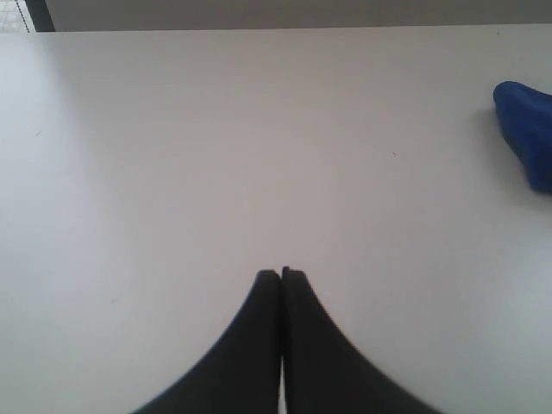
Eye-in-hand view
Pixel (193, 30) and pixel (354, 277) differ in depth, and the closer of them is pixel (354, 277).
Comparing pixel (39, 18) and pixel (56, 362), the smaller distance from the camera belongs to pixel (56, 362).
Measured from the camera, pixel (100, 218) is 33.0 centimetres away.
